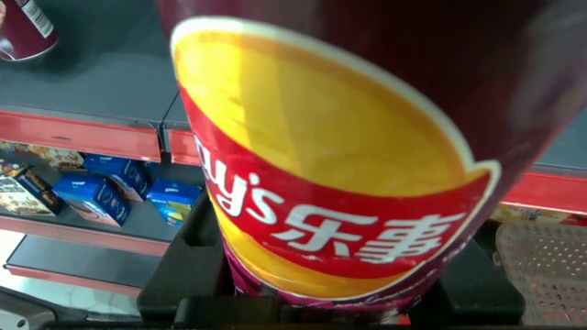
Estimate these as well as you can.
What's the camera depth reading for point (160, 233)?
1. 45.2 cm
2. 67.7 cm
2.
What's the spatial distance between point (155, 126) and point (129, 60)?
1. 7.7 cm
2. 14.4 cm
2.
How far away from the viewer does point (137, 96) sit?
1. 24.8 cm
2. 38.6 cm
2.
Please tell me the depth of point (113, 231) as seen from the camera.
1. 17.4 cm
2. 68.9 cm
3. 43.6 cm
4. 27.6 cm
2.
